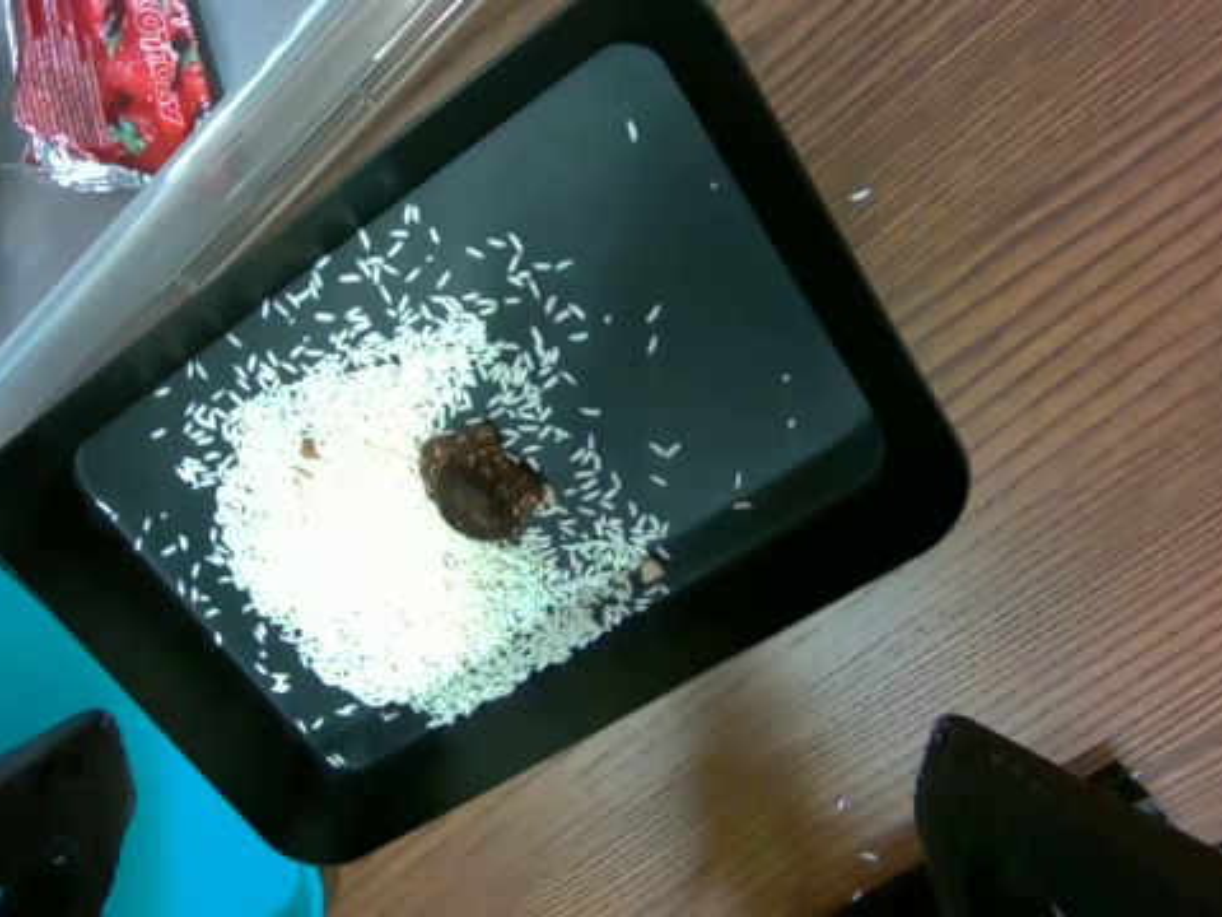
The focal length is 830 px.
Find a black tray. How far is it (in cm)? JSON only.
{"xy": [859, 472], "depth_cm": 28.3}
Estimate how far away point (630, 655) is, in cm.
30.1
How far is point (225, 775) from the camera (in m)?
0.298
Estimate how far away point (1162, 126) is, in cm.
24.7
